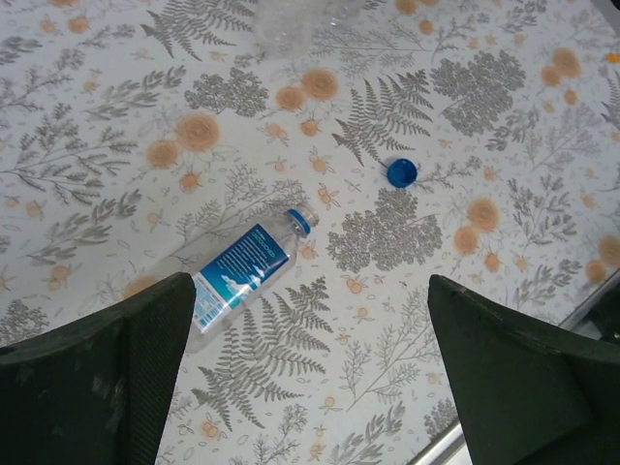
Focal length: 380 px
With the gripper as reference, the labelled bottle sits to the left.
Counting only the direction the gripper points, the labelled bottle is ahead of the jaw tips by 94 mm.
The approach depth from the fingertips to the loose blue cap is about 240 mm.
